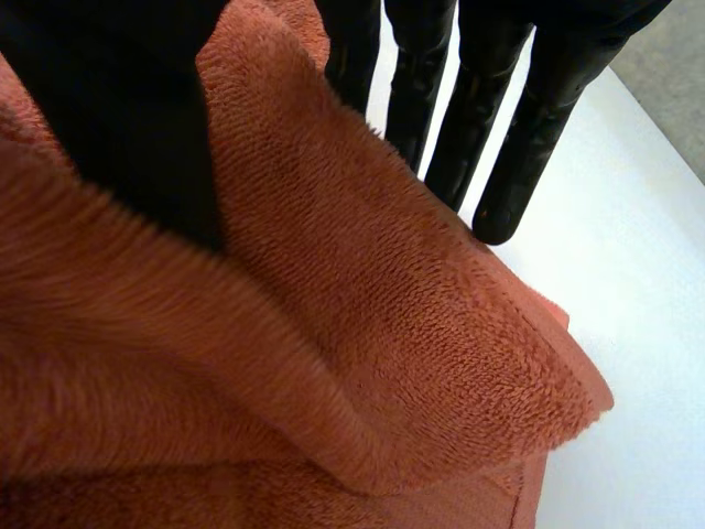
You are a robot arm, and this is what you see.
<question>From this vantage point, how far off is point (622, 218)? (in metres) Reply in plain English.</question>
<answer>The distance from the camera to point (622, 218) is 0.331 metres.</answer>
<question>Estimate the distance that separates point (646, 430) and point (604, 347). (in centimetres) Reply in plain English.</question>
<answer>The direct distance between point (646, 430) and point (604, 347) works out to 4.2 centimetres.</answer>
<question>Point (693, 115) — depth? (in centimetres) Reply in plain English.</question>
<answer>The camera sees point (693, 115) at a depth of 52.0 centimetres.</answer>
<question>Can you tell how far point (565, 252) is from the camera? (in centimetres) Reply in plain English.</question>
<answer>In this image, the depth of point (565, 252) is roughly 26.0 centimetres.</answer>
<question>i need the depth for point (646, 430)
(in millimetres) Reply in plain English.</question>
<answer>From the lens, point (646, 430) is about 207 millimetres away.</answer>
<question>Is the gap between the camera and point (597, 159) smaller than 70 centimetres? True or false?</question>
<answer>True.</answer>
